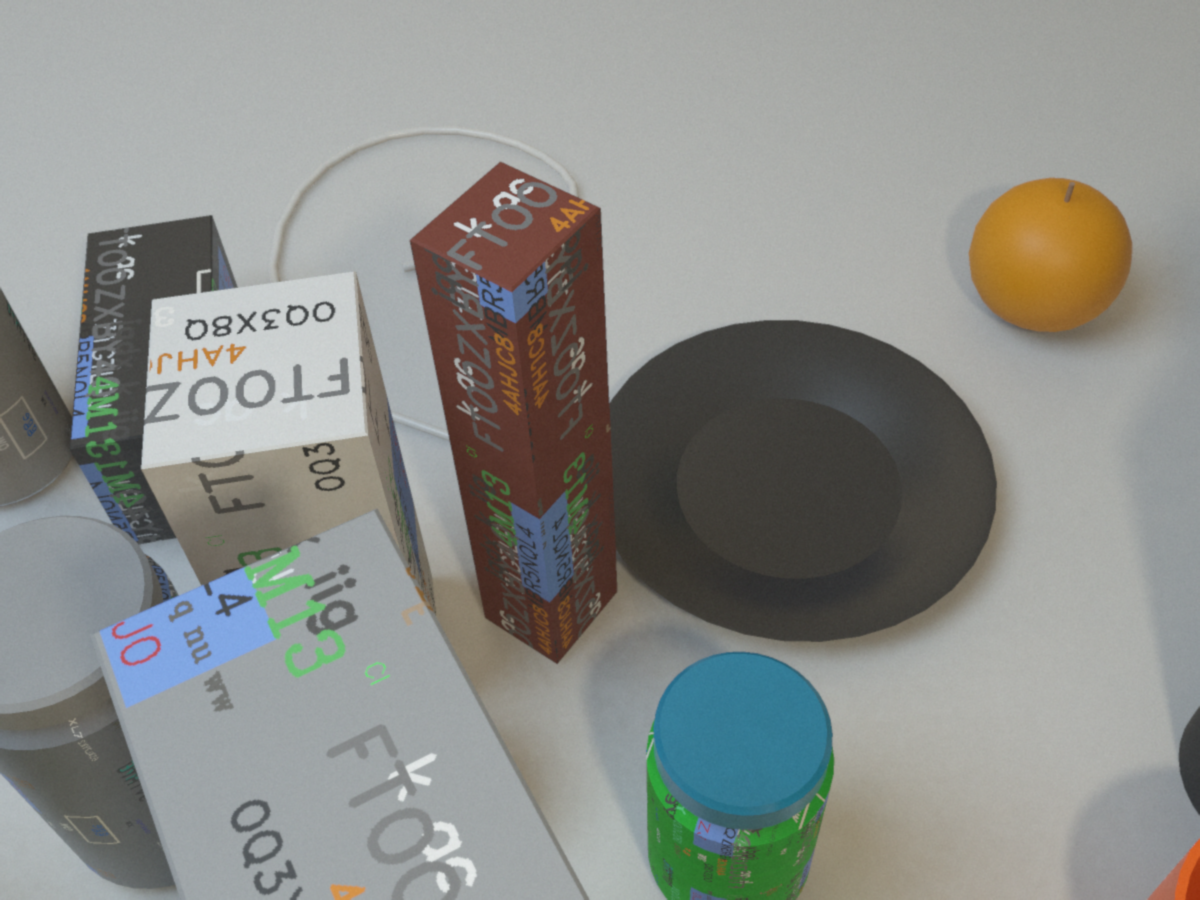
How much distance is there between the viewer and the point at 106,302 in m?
0.58

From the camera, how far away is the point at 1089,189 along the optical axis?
2.019 ft

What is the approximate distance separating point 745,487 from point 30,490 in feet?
1.08

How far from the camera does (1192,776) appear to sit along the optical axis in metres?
0.49

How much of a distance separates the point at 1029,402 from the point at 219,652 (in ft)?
1.62

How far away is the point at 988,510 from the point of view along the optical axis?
0.56 meters

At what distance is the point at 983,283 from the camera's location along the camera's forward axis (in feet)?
2.06

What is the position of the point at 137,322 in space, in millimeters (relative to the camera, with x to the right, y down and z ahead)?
(-203, -56, 573)

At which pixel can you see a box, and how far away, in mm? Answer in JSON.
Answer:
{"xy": [526, 398], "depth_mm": 409}

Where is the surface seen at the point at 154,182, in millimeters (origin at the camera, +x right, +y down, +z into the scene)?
(-254, -152, 743)

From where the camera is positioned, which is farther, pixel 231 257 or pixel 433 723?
pixel 231 257

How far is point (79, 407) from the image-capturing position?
543mm

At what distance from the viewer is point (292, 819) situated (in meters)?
0.19

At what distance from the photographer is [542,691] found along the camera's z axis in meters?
0.54

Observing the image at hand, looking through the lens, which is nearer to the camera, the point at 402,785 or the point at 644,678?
the point at 402,785

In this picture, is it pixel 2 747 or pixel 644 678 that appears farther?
pixel 644 678

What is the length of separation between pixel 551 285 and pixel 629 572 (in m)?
0.21

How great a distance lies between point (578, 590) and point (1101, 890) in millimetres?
224
